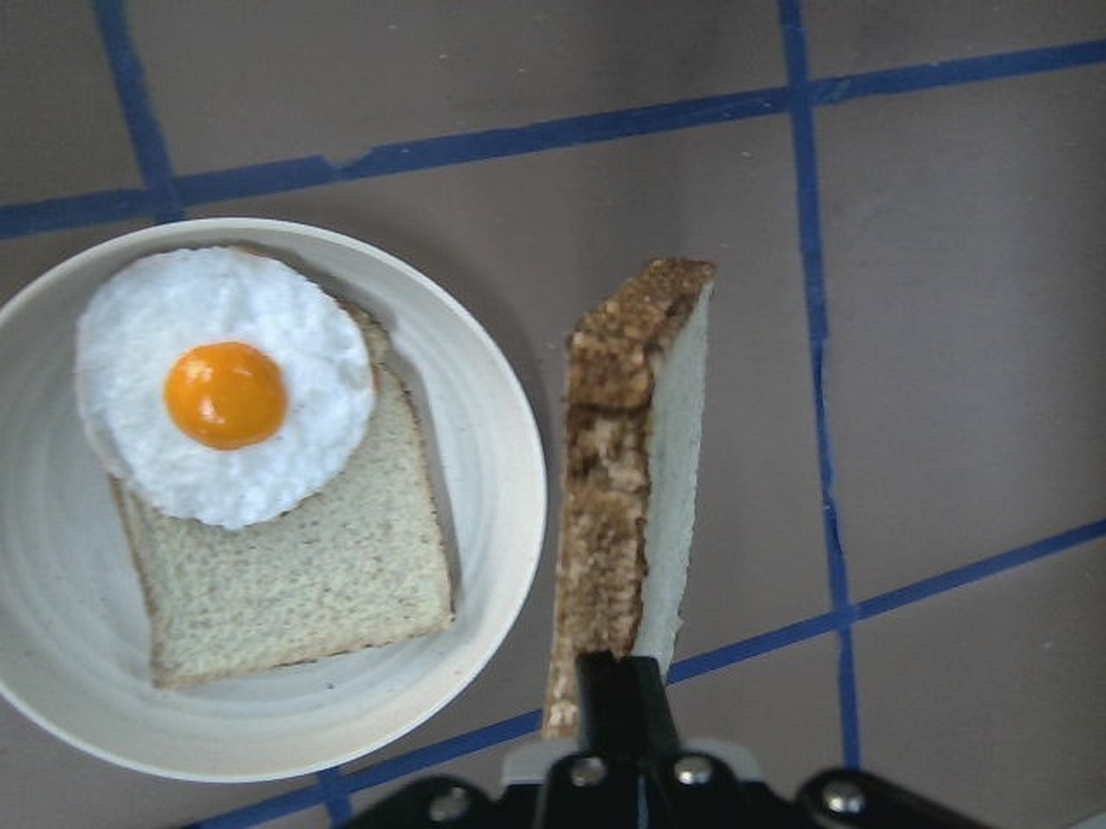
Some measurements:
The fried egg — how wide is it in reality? Somewhere near 9.2 cm.
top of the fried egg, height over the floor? It reaches 3.4 cm.
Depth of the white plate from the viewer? Depth: 27.6 cm.
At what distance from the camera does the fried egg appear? Approximately 25.2 cm.
